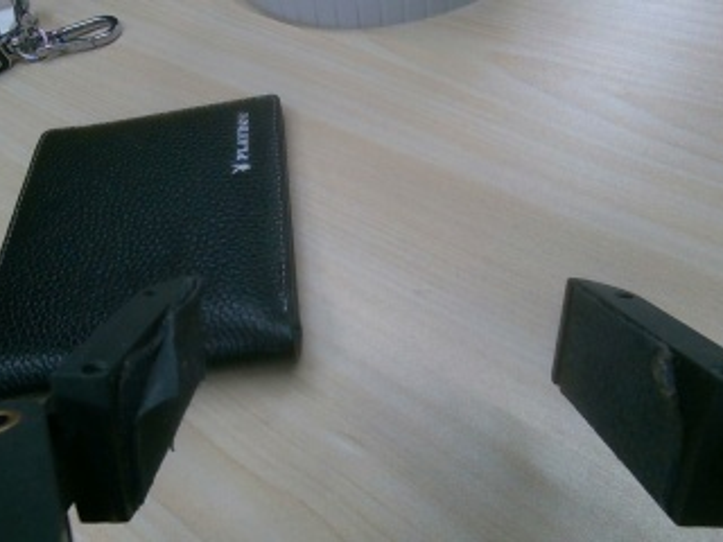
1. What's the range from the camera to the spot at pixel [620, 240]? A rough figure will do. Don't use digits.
sixteen centimetres
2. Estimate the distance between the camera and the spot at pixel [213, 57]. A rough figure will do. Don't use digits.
twenty-three centimetres
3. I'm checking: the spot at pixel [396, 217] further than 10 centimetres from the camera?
yes
